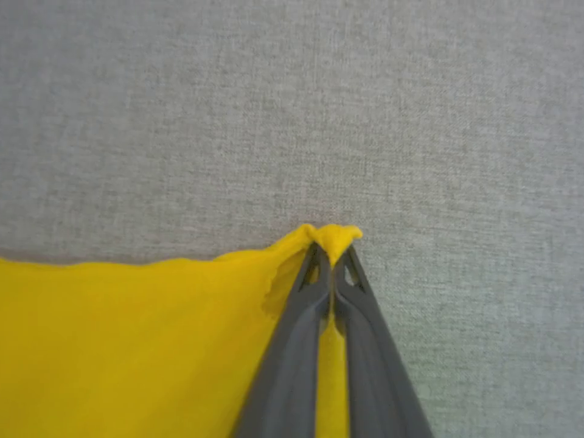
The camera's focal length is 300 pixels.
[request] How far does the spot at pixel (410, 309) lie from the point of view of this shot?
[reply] Around 10.0 cm.
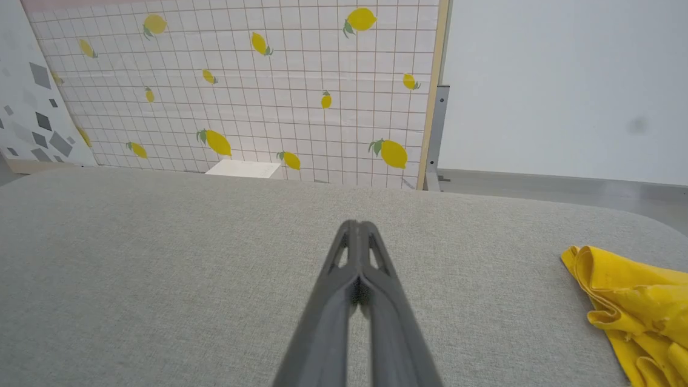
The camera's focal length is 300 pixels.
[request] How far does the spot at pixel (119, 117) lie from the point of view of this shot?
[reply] Around 107.2 cm.
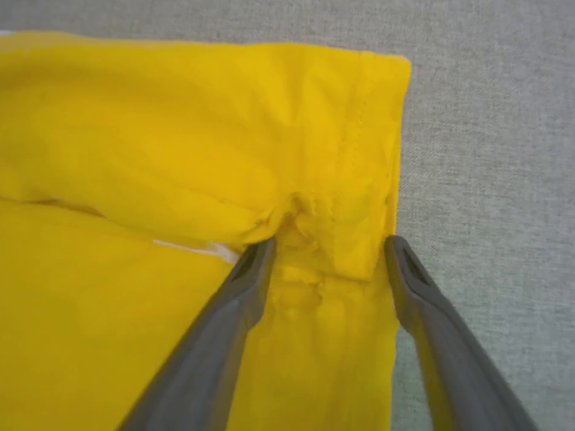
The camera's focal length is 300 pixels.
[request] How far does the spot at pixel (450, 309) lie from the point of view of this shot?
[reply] Around 7.0 cm.
